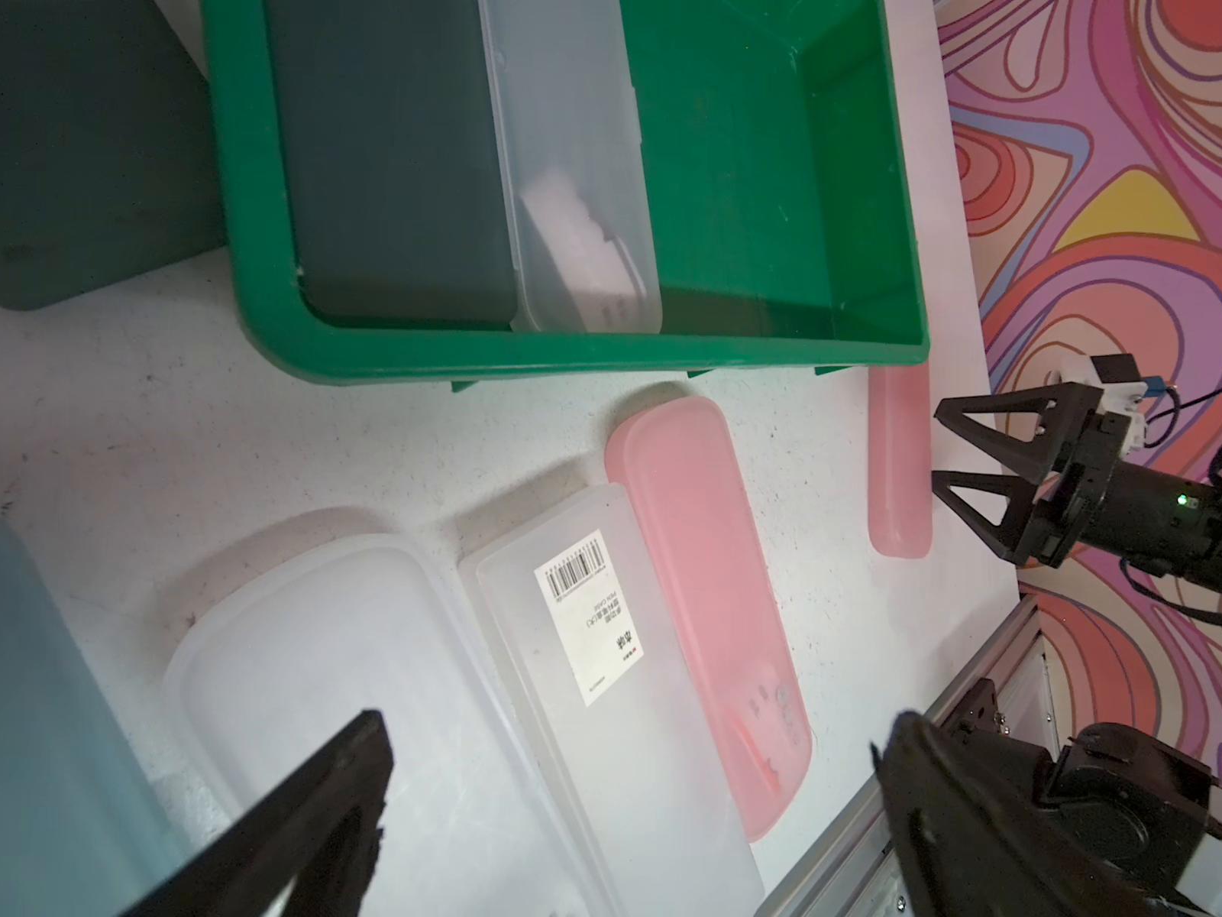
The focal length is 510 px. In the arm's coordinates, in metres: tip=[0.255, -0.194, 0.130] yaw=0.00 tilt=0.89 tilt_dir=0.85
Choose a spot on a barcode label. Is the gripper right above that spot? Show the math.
Barcode label: pixel (579, 584)
Going straight down, the gripper lands at: (436, 646)
Gap right in the image: about 0.048 m
Gap up in the image: about 0.019 m
Image right, in the arm's axes = (cos(yaw), sin(yaw)) = (cos(0.00), sin(0.00)) = (1.000, 0.000)
Image up, in the arm's axes = (-sin(yaw), cos(yaw)) = (0.000, 1.000)
Move = gap right * image right + gap up * image up = 0.048 * (1.000, 0.000) + 0.019 * (0.000, 1.000) = (0.048, 0.019) m
Goal = tip + move = (0.255, -0.194) + (0.048, 0.019) = (0.303, -0.175) m
Length of the move = sqrt(0.048^2 + 0.019^2) = 0.052 m
Lined up (within 0.02 m)? 0.052 >= 0.02, so no
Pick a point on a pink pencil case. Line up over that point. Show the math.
Pink pencil case: pixel (670, 450)
Going straight down, the gripper lands at: (436, 646)
Gap right in the image: about 0.104 m
Gap up in the image: about 0.074 m
Image right, in the arm's axes = (cos(yaw), sin(yaw)) = (cos(0.00), sin(0.00)) = (1.000, 0.000)
Image up, in the arm's axes = (-sin(yaw), cos(yaw)) = (0.000, 1.000)
Move = gap right * image right + gap up * image up = 0.104 * (1.000, 0.000) + 0.074 * (0.000, 1.000) = (0.104, 0.074) m
Goal = tip + move = (0.255, -0.194) + (0.104, 0.074) = (0.359, -0.120) m
Length of the move = sqrt(0.104^2 + 0.074^2) = 0.128 m
Lined up already (within 0.02 m)? 0.128 >= 0.02, so no
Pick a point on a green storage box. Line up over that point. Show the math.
Green storage box: pixel (762, 81)
Going straight down, the gripper lands at: (436, 646)
Gap right in the image: about 0.197 m
Gap up in the image: about 0.322 m
Image right, in the arm's axes = (cos(yaw), sin(yaw)) = (cos(0.00), sin(0.00)) = (1.000, 0.000)
Image up, in the arm's axes = (-sin(yaw), cos(yaw)) = (0.000, 1.000)
Move = gap right * image right + gap up * image up = 0.197 * (1.000, 0.000) + 0.322 * (0.000, 1.000) = (0.197, 0.322) m
Goal = tip + move = (0.255, -0.194) + (0.197, 0.322) = (0.452, 0.128) m
Length of the move = sqrt(0.197^2 + 0.322^2) = 0.377 m
Lined up already (within 0.02 m)? 0.377 >= 0.02, so no
